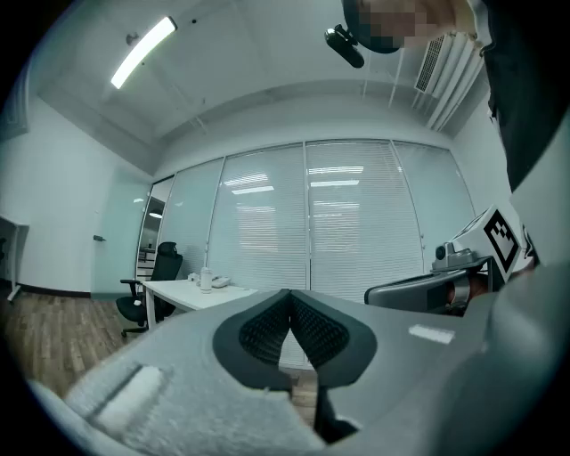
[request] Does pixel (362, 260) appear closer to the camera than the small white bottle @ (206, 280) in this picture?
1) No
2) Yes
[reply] 1) No
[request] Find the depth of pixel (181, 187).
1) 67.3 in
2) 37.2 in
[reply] 1) 67.3 in
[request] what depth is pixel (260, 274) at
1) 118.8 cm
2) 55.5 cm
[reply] 1) 118.8 cm
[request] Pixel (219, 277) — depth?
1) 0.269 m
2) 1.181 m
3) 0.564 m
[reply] 2) 1.181 m
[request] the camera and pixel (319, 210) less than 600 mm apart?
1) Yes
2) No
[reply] 2) No
